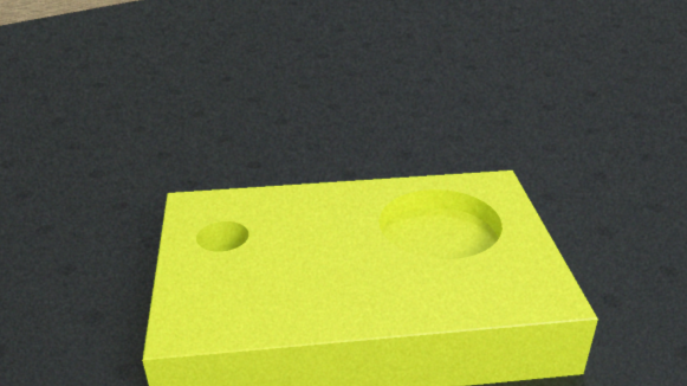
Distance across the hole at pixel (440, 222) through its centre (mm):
52
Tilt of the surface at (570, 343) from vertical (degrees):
0
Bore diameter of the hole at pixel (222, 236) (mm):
22
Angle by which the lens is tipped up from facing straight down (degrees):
58
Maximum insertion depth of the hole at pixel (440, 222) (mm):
10
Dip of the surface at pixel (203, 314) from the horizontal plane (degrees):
0
